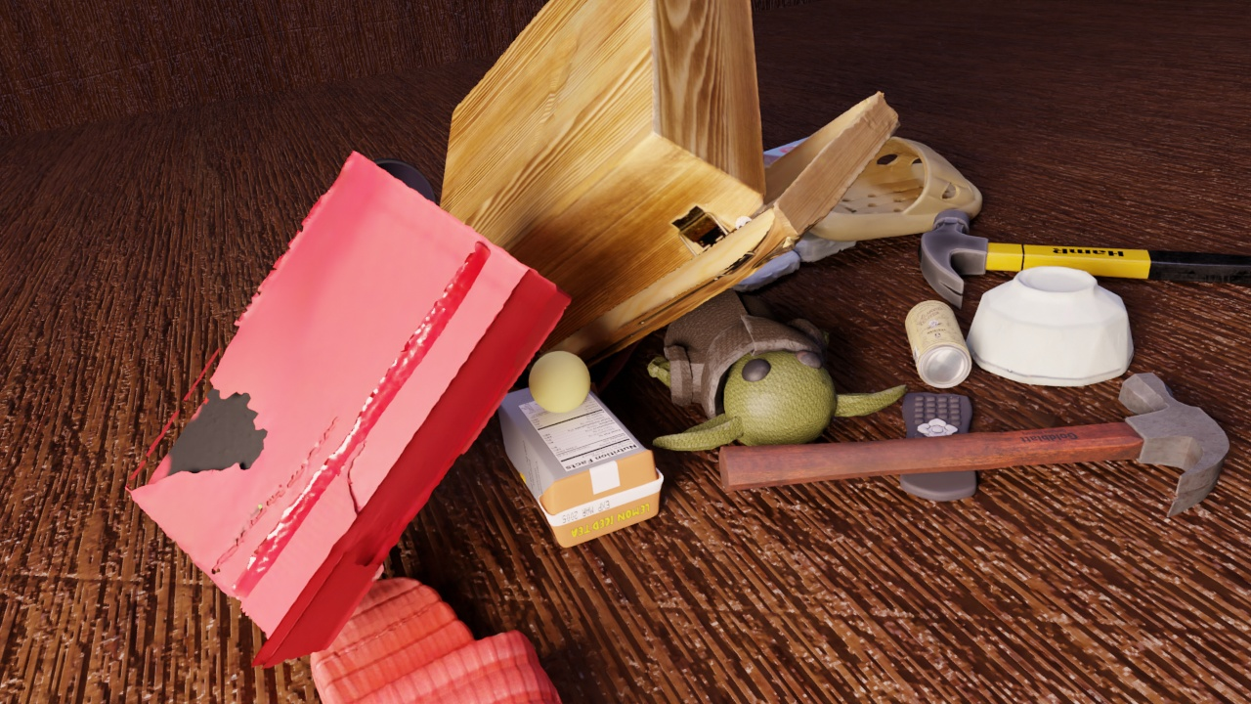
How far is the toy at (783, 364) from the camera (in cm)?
63.4
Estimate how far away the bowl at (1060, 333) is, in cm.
67.8
